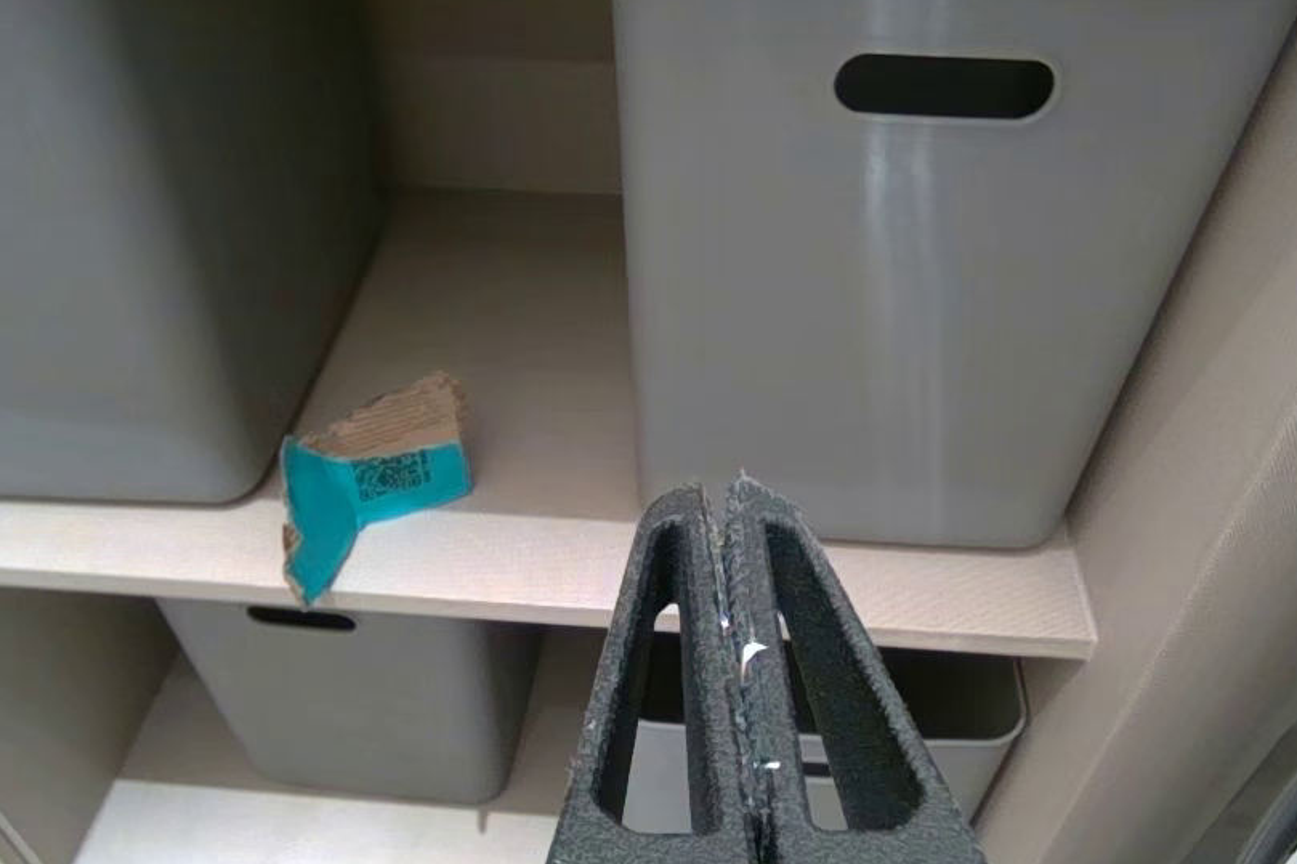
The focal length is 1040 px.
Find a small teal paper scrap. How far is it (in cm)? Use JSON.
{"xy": [374, 483], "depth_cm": 57.6}
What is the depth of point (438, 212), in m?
0.808
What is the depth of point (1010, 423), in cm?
49.5
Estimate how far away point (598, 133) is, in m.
0.794
